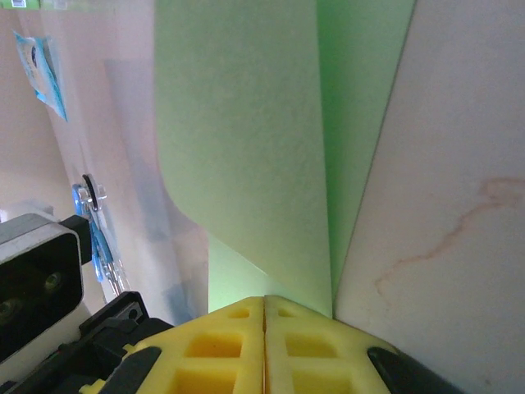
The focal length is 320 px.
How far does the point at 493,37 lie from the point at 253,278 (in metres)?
0.084

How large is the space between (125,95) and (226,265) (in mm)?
107

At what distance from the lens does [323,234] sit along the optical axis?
0.233ft

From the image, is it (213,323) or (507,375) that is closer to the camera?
(507,375)

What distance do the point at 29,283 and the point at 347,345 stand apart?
0.402 ft

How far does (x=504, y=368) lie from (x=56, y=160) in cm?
72.5

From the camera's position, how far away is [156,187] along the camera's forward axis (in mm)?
165

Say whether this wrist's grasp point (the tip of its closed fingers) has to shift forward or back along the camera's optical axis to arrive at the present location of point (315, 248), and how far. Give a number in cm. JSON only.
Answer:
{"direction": "back", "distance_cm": 2.0}

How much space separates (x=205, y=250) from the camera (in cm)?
13.2

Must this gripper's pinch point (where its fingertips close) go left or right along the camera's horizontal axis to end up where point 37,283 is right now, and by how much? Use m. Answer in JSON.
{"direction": "left", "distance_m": 0.090}

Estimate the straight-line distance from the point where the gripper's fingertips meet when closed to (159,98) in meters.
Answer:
0.084

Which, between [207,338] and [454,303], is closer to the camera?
[454,303]

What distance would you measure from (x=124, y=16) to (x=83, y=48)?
0.101 m

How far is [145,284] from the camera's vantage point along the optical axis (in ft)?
0.862

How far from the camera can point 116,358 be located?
0.473 feet

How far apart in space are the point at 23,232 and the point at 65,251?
0.017m

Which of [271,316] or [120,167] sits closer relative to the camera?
[271,316]

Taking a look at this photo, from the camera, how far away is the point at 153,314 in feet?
0.917

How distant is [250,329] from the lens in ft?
0.232

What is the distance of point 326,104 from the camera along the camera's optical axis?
0.201 feet

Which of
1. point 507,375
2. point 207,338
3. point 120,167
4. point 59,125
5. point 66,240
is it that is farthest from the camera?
point 59,125

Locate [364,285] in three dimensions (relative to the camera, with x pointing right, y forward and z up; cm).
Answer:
(2.1, 6.5, -1.8)

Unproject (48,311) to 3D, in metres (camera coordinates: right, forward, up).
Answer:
(-0.091, 0.136, -0.049)

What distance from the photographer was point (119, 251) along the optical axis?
0.326m

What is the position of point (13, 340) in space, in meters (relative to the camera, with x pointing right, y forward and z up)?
(-0.097, 0.126, -0.057)

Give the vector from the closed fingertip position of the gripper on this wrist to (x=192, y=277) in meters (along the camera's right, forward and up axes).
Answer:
(-0.034, 0.063, -0.005)

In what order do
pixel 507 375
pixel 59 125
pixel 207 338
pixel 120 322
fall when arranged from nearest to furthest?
1. pixel 507 375
2. pixel 207 338
3. pixel 120 322
4. pixel 59 125
